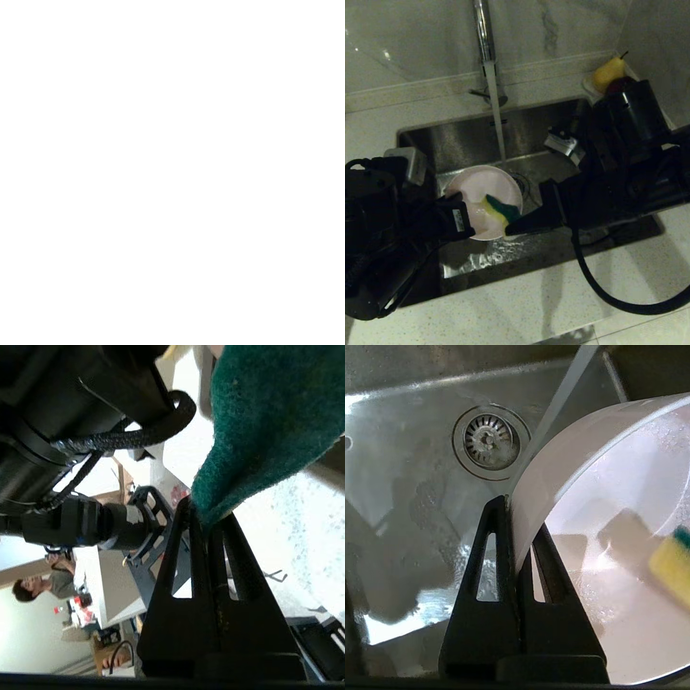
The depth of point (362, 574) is 36 centimeters.
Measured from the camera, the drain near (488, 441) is 44 centimeters away.
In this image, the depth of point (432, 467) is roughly 41 centimeters.
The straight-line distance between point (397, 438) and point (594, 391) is 31 centimeters.
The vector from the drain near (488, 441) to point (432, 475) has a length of 9 centimeters.
